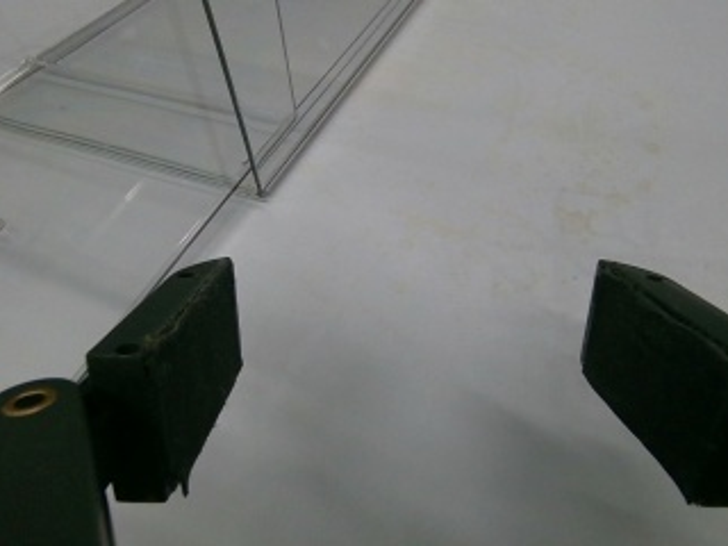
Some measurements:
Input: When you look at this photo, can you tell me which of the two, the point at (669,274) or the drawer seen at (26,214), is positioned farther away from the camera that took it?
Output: Of the point at (669,274) and the drawer seen at (26,214), the one farther from the camera is the drawer seen at (26,214).
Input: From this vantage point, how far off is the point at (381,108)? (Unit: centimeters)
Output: The range from the camera to the point at (381,108) is 19.9 centimeters.
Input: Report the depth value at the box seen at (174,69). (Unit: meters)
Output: The range from the camera to the box seen at (174,69) is 0.225 meters.
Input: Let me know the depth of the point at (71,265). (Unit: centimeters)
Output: The depth of the point at (71,265) is 15.8 centimeters.
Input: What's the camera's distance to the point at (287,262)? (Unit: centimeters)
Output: From the lens, the point at (287,262) is about 15.2 centimeters away.
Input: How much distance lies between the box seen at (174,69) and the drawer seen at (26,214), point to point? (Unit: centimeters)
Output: Taking depth into account, the box seen at (174,69) and the drawer seen at (26,214) are 9.5 centimeters apart.
